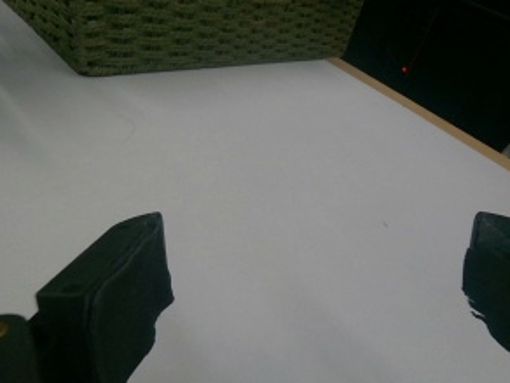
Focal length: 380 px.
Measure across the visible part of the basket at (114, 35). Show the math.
Actual span ≈ 35.9 cm
Edges: (42, 36), (348, 36)
Apparent span = 348 − 42 = 306 px
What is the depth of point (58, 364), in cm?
6.4
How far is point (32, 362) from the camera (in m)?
0.053
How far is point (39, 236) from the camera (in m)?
0.185
